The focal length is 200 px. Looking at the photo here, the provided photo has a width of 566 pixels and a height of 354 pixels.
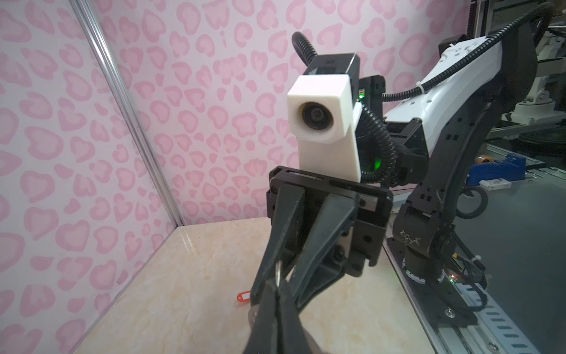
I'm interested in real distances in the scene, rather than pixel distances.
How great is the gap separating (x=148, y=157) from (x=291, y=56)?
58.8 centimetres

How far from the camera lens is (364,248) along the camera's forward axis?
0.523 ft

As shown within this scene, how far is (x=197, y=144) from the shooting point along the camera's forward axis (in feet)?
2.342

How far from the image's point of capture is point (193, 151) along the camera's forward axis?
72.4cm

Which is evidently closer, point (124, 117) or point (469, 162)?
point (469, 162)

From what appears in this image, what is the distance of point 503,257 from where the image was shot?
41.1cm

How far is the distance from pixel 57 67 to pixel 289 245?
0.730 m

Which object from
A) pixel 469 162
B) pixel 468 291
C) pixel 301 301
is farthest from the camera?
pixel 468 291

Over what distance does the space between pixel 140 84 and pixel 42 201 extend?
1.310 ft

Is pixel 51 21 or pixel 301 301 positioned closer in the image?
pixel 301 301

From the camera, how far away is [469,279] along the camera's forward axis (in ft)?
1.219

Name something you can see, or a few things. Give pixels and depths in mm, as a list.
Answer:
- red-tagged key (244, 296): 445 mm

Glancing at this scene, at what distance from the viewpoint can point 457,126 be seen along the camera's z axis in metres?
0.299

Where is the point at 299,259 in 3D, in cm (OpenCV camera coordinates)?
(1.4, 4.5, 11.7)

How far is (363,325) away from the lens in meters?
0.360

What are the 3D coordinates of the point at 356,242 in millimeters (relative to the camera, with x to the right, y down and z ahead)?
(66, 50, 161)

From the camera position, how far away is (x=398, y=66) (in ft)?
1.855

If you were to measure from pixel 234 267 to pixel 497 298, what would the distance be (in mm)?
541
